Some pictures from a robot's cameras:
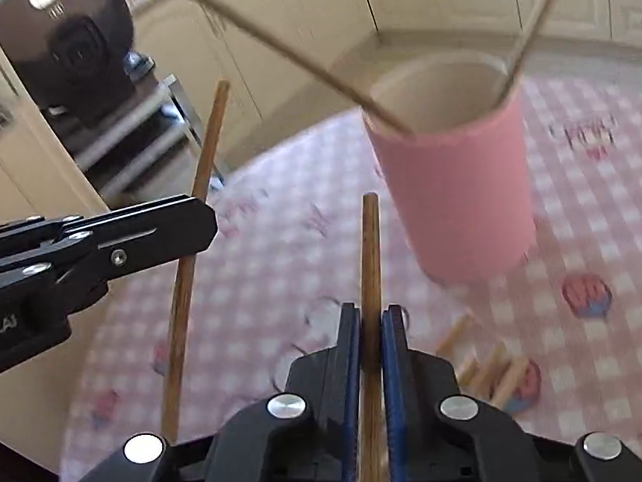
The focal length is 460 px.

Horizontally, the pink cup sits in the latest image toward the right.
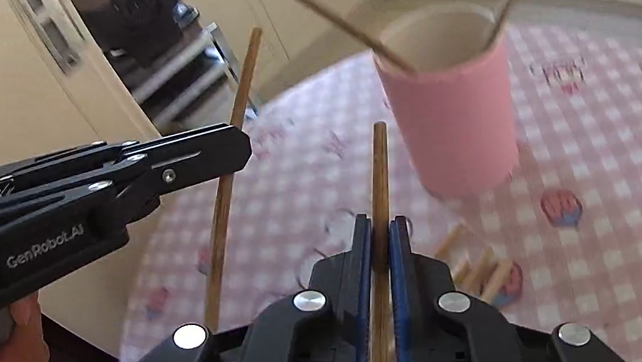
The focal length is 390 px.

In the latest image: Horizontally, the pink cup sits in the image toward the right.
